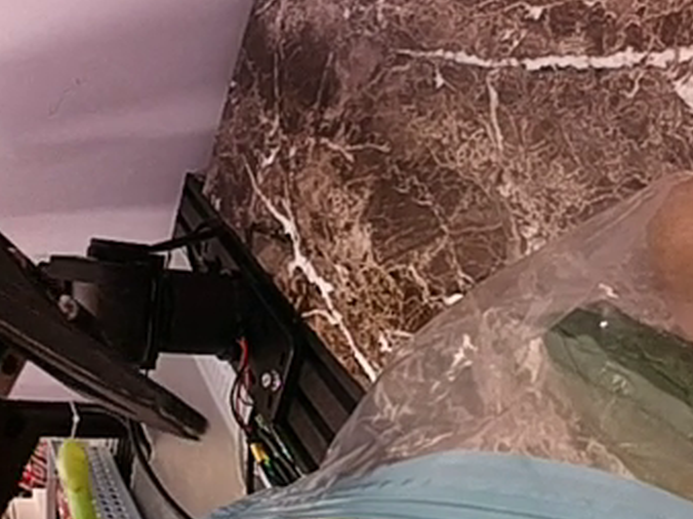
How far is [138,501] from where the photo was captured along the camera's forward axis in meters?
0.76

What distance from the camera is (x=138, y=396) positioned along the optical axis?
0.15 metres

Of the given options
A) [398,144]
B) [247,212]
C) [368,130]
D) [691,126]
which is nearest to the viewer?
[691,126]

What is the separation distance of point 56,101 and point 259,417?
35.3 cm

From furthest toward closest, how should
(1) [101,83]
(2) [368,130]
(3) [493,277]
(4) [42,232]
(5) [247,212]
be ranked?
(4) [42,232], (1) [101,83], (5) [247,212], (2) [368,130], (3) [493,277]

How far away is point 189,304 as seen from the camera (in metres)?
0.49

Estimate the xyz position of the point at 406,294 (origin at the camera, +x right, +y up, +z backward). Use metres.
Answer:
(0.031, -0.018, -0.362)

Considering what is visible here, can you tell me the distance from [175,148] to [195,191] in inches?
1.98

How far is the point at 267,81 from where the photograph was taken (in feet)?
1.78

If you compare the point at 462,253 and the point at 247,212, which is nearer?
the point at 462,253

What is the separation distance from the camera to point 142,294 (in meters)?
0.45

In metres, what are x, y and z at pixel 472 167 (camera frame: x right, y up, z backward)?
(0.059, 0.043, -0.324)

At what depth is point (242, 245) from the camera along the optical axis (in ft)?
1.82

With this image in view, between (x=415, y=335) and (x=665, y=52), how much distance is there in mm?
184

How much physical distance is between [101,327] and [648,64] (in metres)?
0.36

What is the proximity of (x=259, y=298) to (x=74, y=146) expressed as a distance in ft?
0.92

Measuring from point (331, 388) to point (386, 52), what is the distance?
0.660 feet

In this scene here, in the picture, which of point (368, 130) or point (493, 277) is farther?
point (368, 130)

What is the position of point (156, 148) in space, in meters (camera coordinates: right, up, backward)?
(-0.188, 0.107, -0.670)

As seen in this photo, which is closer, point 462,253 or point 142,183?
point 462,253

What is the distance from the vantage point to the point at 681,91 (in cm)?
22.7

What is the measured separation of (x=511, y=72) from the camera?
307 millimetres

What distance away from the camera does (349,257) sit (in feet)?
1.36
